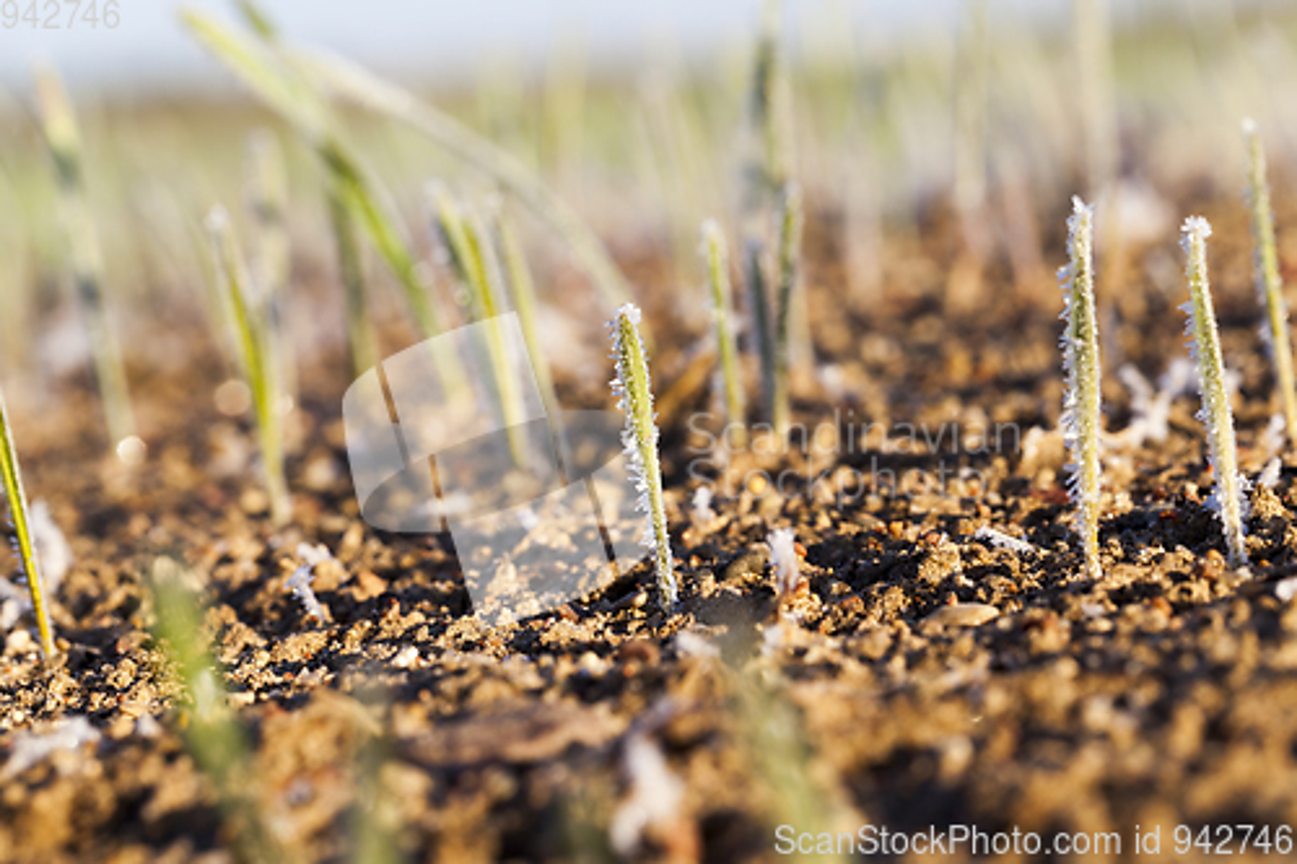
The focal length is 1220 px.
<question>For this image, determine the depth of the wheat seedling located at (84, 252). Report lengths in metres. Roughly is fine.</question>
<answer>0.23 m</answer>
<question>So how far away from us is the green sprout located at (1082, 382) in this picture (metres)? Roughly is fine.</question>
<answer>0.14 m</answer>
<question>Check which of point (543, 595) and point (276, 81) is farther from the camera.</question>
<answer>point (276, 81)</answer>
